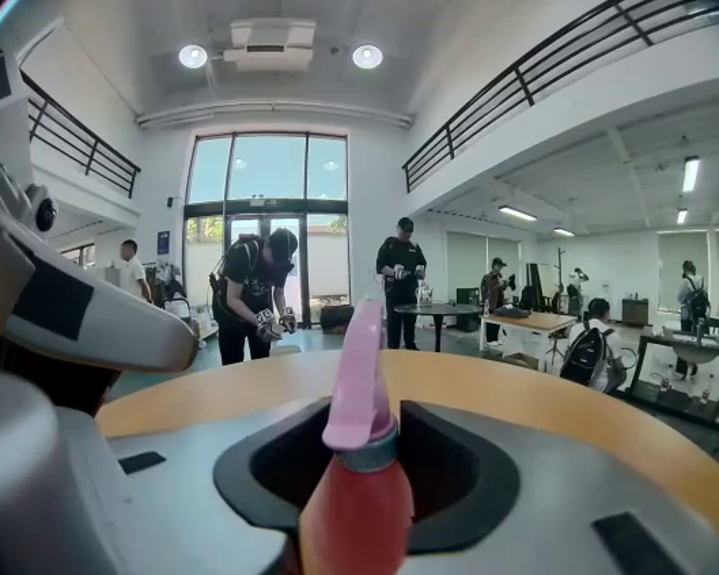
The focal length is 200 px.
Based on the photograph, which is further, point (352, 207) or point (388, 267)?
point (352, 207)

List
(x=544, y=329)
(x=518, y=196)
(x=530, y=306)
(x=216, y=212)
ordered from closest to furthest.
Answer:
(x=544, y=329) → (x=518, y=196) → (x=216, y=212) → (x=530, y=306)

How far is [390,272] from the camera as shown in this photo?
195.6 cm

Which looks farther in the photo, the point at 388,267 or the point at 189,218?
the point at 189,218

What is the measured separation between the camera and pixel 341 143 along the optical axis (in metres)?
3.458

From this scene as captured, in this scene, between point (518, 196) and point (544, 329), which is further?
point (518, 196)

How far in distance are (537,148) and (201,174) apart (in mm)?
4634

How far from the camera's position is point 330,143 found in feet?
11.206

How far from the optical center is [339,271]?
3.497 meters

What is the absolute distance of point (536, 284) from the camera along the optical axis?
411.2 centimetres

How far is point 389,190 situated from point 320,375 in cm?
364.1

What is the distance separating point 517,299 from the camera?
13.966ft

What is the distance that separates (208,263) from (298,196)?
1.865 metres

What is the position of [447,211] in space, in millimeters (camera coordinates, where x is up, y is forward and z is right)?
(1450, 3547, 1631)

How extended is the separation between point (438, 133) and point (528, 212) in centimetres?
213.5

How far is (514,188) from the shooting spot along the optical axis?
2.251m

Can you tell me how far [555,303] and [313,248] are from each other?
5.555m

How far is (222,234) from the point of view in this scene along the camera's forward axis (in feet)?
10.037

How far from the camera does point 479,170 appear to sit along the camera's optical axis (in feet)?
5.937

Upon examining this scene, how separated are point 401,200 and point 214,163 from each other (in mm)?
3401

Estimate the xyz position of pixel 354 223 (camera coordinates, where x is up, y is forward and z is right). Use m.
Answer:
(1.072, 3.386, -0.097)

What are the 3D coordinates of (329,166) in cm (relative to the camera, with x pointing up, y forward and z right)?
(216.6, 342.1, -55.2)

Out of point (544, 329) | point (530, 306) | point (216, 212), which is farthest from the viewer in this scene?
point (530, 306)
